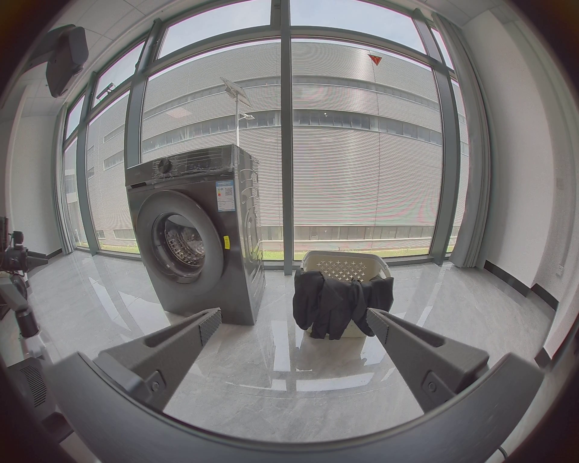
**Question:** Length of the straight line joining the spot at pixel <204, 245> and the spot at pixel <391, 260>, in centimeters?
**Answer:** Approx. 146.8 cm.

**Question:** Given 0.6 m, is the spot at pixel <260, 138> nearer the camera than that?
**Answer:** No.

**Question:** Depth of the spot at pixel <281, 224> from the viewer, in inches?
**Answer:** Approx. 48.4 in.

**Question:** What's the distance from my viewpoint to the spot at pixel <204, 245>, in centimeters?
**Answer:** Approx. 56.2 cm.

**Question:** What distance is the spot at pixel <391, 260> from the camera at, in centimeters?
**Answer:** Approx. 127.2 cm.

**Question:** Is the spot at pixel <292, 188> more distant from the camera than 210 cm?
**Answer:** No.

